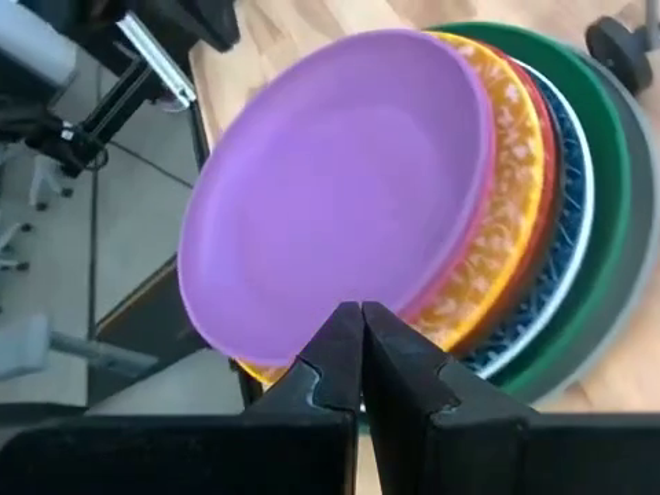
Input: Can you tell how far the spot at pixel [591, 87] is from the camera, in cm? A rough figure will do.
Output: Maybe 21cm.
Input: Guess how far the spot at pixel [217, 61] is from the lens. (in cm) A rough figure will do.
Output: Its depth is about 56cm.
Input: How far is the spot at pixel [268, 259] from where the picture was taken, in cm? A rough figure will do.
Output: I'd say 27cm.
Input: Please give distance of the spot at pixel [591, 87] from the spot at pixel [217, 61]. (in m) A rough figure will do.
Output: It comes to 0.47m.
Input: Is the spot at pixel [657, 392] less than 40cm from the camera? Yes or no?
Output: yes
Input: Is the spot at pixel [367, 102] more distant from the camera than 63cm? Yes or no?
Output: no
